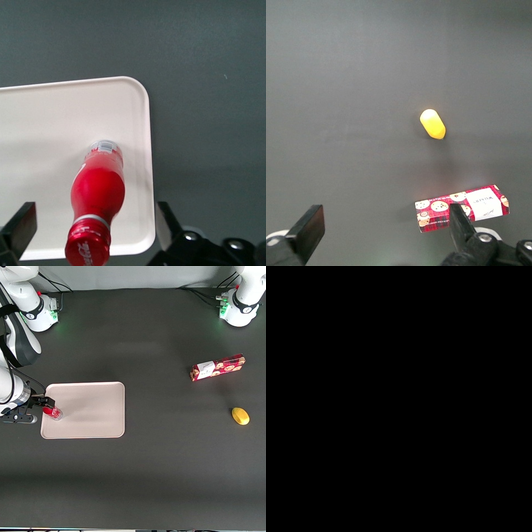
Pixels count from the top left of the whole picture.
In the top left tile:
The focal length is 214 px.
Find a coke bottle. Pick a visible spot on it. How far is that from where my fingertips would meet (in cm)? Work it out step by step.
Where the fingertips would meet: pixel (93, 206), depth ≈ 15.5 cm
Coke bottle: pixel (98, 191), depth ≈ 16.5 cm
Ahead = object depth − fingertip depth = 16.5 − 15.5 = 1.0 cm
Right of the fingertips ≈ 0.3 cm
Down from the fingertips ≈ -0.8 cm
Straight-line distance = √(ahead² + right² + down²) = √(1.0² + 0.3² + (-0.8)²) = 1.3 cm
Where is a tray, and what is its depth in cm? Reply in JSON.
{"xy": [11, 139], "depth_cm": 30.5}
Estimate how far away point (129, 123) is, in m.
0.30
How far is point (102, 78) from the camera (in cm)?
28.4
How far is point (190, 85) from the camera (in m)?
0.29
